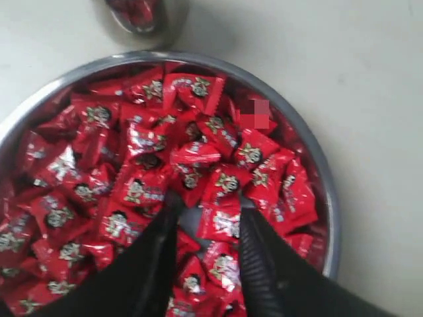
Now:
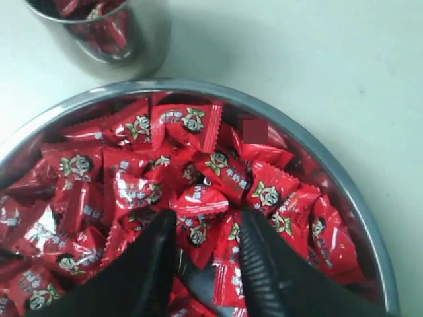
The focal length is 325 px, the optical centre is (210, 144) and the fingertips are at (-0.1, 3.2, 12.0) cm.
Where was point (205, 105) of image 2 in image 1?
[211, 77]
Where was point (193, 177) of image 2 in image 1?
[193, 134]
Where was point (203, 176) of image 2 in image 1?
[202, 134]
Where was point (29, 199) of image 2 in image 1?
[54, 138]
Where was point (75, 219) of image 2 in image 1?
[92, 157]
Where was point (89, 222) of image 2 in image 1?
[104, 160]
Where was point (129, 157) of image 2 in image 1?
[142, 113]
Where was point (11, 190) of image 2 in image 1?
[40, 129]
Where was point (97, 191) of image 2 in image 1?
[113, 137]
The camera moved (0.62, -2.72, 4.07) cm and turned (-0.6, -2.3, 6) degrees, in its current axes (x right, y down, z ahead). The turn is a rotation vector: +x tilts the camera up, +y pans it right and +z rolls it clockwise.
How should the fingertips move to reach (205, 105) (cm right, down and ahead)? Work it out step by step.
Same point in image 1: (211, 77)
Lens distortion: small
With the camera's turn undone = (211, 77) rotated by (0.6, 2.3, -6) degrees = (217, 73)
Shift in y = 73 - 105 = -32 px
Pixels from centre = 73 - 144 = -71 px
Depth = (focal length * move down - pixels from centre * move ahead) / shift = (325 * (-2.72) - (-71) * 4.07) / (-32) = (-884 - (-288.97)) / (-32) = -595.03 / (-32) = 18.6 cm
Right of the camera = (x - centre x) * depth / focal length = (205 - 210) * 18.6 / 325 = -0.3 cm
Down from the camera = (y - centre y) * depth / focal length = (105 - 144) * 18.6 / 325 = -2.2 cm
From the fingertips = (right, down, depth) - fingertips = (-0.3, -2.2, 18.6) - (-0.1, 3.2, 12.0) = (-0.2, -5.4, 6.6) cm
Between the fingers? no
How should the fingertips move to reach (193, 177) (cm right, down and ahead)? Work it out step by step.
Same point in image 1: (193, 134)
Lens distortion: small
With the camera's turn undone = (193, 134) rotated by (0.6, 2.3, -6) degrees = (205, 132)
Shift in y = 132 - 177 = -45 px
Pixels from centre = 132 - 144 = -12 px
Depth = (focal length * move down - pixels from centre * move ahead) / shift = (325 * (-2.72) - (-12) * 4.07) / (-45) = (-884 - (-48.84)) / (-45) = -835.16 / (-45) = 18.6 cm
Right of the camera = (x - centre x) * depth / focal length = (193 - 210) * 18.6 / 325 = -1.0 cm
Down from the camera = (y - centre y) * depth / focal length = (177 - 144) * 18.6 / 325 = 1.9 cm
From the fingertips = (right, down, depth) - fingertips = (-1.0, 1.9, 18.6) - (-0.1, 3.2, 12.0) = (-0.9, -1.3, 6.6) cm
Between the fingers? no
